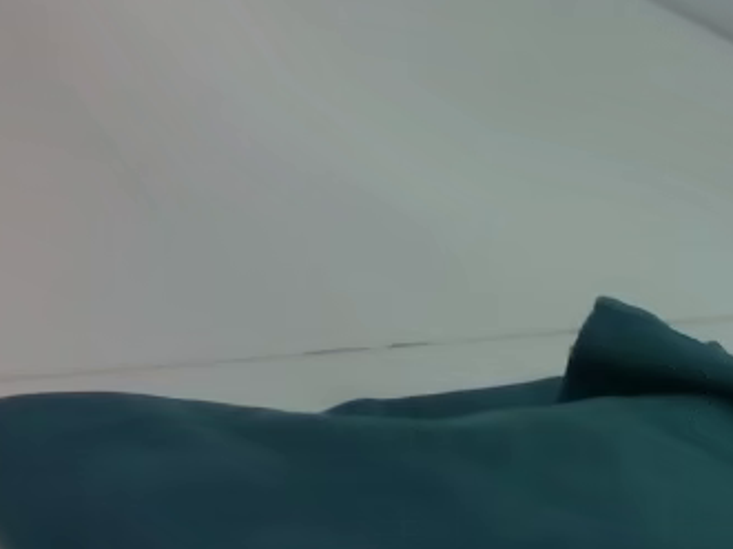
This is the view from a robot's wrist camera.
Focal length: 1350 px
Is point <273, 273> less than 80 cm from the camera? yes
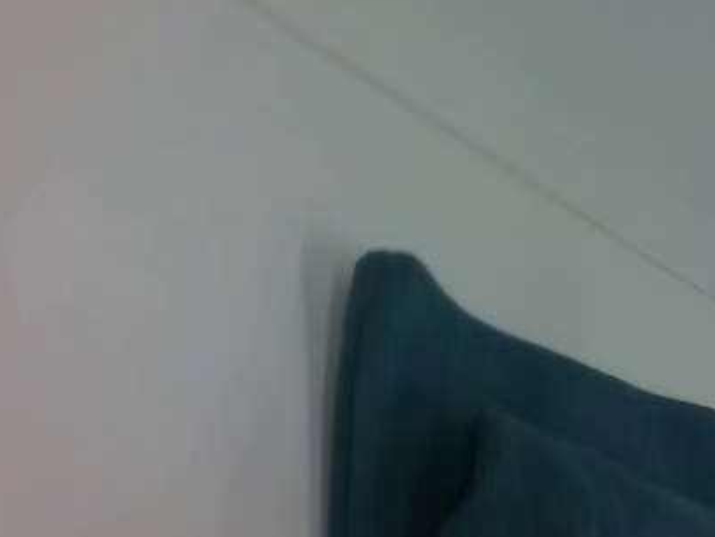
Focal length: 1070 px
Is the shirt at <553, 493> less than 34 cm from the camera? yes
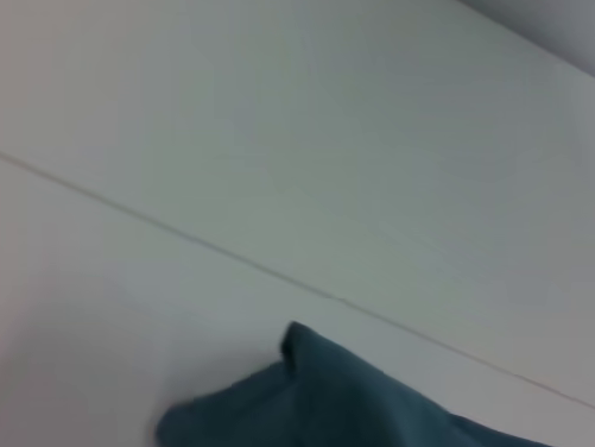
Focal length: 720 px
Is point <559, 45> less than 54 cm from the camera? no
